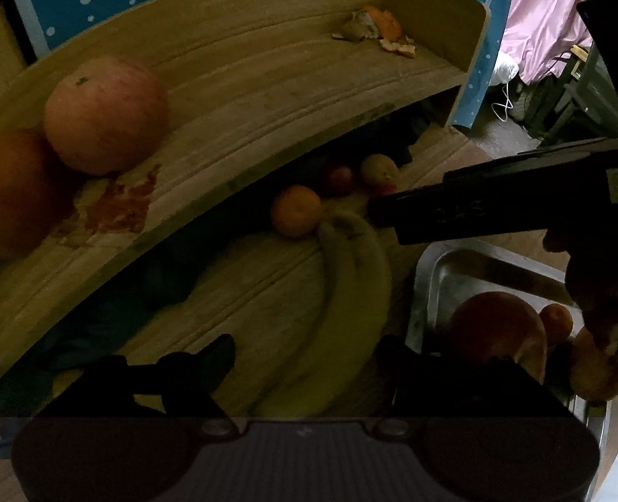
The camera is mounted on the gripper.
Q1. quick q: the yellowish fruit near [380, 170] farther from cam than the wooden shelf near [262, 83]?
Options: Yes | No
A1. Yes

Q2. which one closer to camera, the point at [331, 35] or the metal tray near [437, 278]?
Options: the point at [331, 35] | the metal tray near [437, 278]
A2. the metal tray near [437, 278]

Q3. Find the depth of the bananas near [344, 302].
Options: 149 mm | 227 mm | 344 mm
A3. 149 mm

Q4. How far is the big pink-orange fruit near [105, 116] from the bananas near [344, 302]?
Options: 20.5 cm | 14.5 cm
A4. 14.5 cm

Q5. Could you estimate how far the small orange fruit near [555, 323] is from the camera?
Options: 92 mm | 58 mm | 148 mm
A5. 148 mm

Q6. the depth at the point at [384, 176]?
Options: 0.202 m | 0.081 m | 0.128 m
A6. 0.202 m

